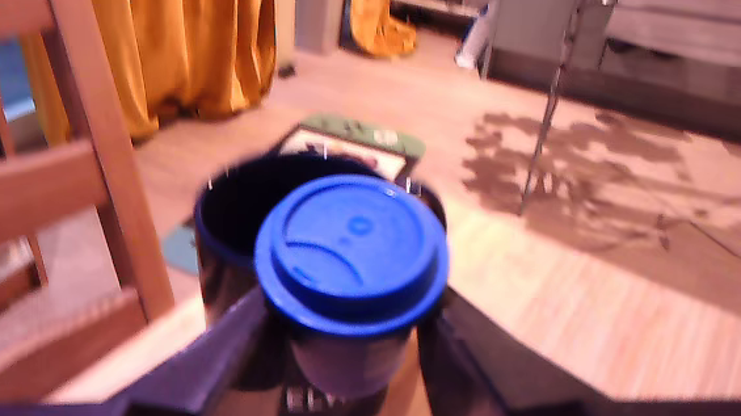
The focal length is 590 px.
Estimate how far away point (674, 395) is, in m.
0.269
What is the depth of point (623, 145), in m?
1.884
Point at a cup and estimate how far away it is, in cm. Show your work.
Pixel: (352, 256)
Opposite edges: (261, 227), (416, 323)
Size in pixels = √((416 - 261)² + (323 - 227)²) = 182 px
Actual size ≈ 3.3 cm
Distance from the camera = focal length · actual size / size in pixels = 590 · 3.3 / 182 = 10.7 cm
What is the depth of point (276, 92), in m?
2.120
